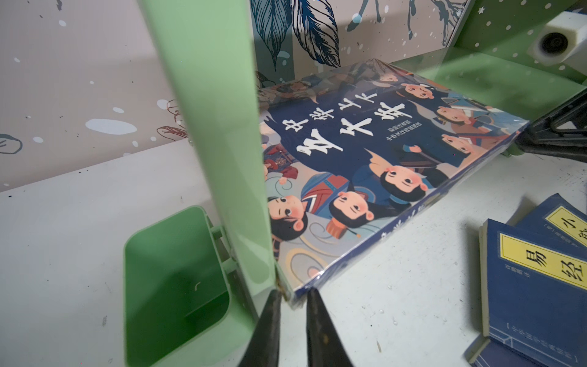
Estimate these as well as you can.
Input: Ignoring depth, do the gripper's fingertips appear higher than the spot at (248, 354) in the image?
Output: Yes.
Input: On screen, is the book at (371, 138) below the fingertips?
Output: No.
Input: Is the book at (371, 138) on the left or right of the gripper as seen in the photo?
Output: Right, I think.
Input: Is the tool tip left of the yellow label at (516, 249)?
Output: yes
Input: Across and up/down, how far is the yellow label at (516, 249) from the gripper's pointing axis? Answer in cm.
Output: It's 26.1cm right and 8.6cm down in the gripper's frame.
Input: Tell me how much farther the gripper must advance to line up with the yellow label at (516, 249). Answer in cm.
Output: Around 11.4cm forward.
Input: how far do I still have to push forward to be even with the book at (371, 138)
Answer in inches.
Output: It's 3.7in.
